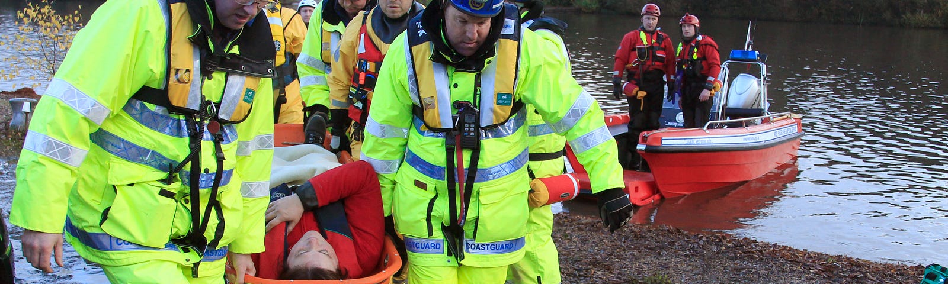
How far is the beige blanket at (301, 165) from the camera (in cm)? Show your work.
Endpoints: (271, 171), (341, 164)
Real size ≈ 35.8 cm
Size in pixels = √((341 - 271)² + (171 - 164)²) = 70 px
Focal length ≈ 840 px
Distance = focal length × real size / size in pixels = 840 × 35.8 / 70 = 429.6 cm
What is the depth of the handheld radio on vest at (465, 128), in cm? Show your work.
Endpoints: (465, 101), (470, 149)
Real size ≈ 17.8 cm
Size in pixels = √((470 - 465)² + (149 - 101)²) = 48 px
Distance = focal length × real size / size in pixels = 840 × 17.8 / 48 = 311.5 cm
